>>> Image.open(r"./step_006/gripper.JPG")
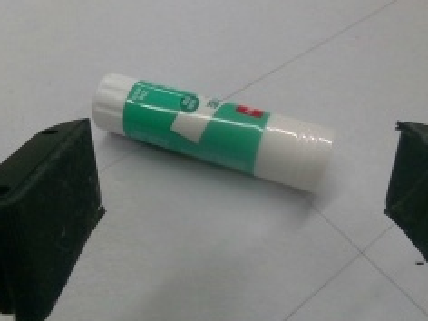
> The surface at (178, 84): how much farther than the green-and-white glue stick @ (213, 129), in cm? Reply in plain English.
The surface at (178, 84) sits 4.2 centimetres further back.
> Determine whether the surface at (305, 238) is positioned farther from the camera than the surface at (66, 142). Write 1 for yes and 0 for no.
1
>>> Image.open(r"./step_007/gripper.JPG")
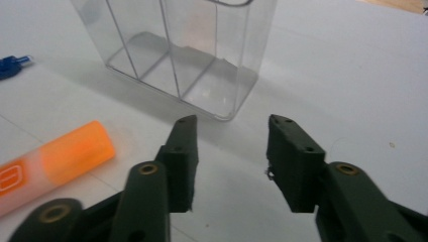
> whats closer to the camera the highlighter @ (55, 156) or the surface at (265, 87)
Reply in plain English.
Should be the highlighter @ (55, 156).
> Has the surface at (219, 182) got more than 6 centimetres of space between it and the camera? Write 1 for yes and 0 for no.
1
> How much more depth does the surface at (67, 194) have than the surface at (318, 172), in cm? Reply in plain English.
Approximately 6.0 centimetres.
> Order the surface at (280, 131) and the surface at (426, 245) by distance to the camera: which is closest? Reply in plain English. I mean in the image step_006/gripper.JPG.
The surface at (426, 245) is nearer.
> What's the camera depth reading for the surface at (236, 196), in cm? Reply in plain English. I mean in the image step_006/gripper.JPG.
The depth is 15.9 centimetres.
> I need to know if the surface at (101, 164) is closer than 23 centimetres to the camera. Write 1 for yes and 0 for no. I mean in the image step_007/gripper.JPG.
1
